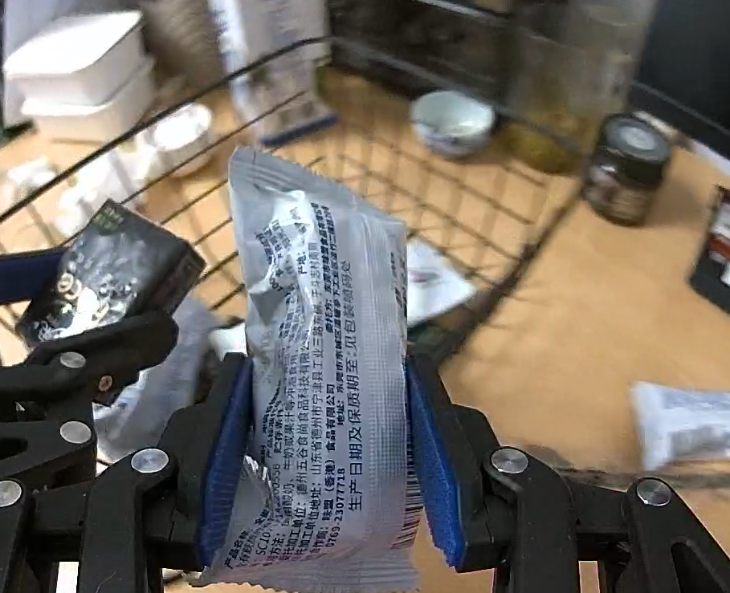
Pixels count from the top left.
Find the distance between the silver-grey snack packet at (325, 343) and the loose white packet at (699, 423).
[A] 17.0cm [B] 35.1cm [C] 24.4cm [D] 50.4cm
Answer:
[C] 24.4cm
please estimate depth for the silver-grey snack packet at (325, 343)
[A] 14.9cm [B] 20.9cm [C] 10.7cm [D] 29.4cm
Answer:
[C] 10.7cm
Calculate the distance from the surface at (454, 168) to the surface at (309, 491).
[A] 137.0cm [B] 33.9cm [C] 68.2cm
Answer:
[B] 33.9cm
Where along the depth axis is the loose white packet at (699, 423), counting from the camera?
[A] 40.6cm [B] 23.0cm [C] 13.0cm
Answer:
[B] 23.0cm
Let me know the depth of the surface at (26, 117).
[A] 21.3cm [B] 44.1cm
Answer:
[B] 44.1cm
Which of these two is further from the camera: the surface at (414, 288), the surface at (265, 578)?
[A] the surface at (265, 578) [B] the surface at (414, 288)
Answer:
[B] the surface at (414, 288)
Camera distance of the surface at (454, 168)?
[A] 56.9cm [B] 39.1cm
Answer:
[B] 39.1cm
